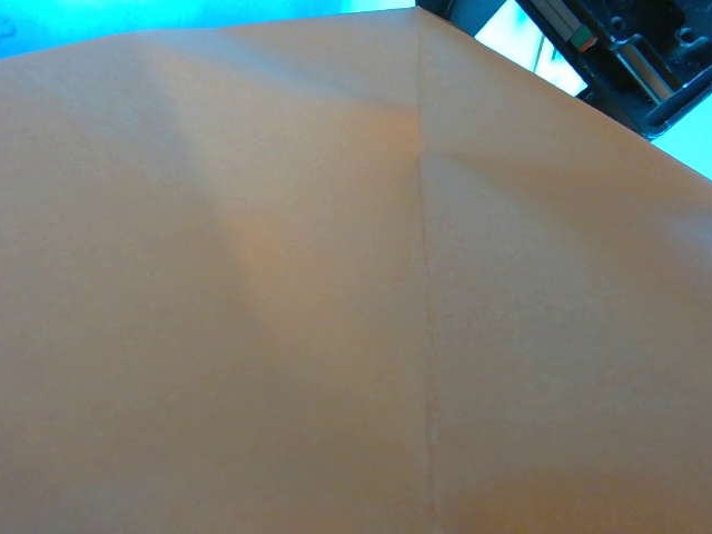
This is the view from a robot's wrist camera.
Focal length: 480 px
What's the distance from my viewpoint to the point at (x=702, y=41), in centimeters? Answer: Approximately 11.9 centimeters.
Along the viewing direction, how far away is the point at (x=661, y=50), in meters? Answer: Depth: 0.120 meters.
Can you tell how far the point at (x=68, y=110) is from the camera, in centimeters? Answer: Its depth is about 11.5 centimeters.
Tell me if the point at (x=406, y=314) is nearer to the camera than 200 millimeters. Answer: yes
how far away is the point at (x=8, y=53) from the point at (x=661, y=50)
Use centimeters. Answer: About 17.6 centimeters apart.
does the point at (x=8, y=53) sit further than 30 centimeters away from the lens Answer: no
